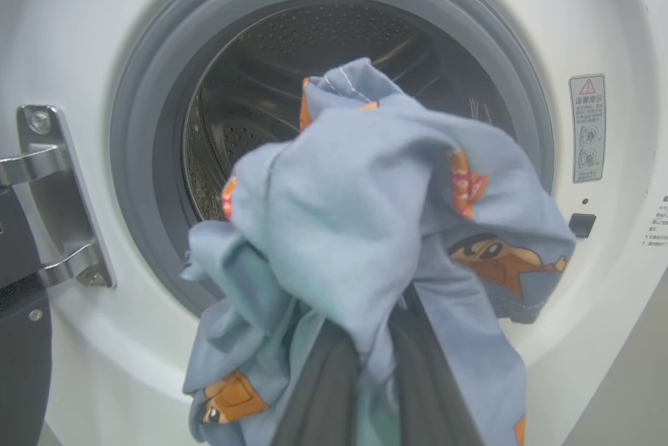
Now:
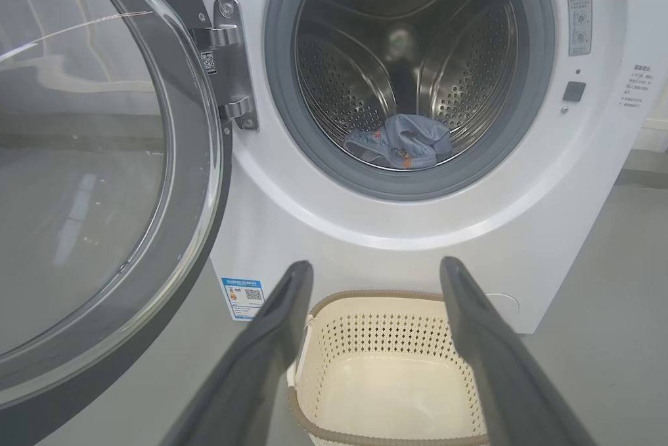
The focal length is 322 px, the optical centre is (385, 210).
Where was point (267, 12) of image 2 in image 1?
[110, 123]
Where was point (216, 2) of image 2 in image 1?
[20, 111]
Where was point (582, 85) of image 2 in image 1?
[591, 217]
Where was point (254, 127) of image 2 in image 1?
[105, 282]
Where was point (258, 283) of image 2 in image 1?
out of view
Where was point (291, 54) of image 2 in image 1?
[159, 181]
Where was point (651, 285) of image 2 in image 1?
[649, 393]
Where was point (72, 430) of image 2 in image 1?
out of view
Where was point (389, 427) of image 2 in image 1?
out of view
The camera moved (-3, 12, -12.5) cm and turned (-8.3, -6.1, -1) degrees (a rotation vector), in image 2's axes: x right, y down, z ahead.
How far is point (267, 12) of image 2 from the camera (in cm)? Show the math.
In image 1: (110, 123)
Lens distortion: too large to triangulate
Depth ~ 33.3 cm
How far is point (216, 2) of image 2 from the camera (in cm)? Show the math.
In image 1: (20, 111)
Lens distortion: too large to triangulate
Depth ~ 31.9 cm
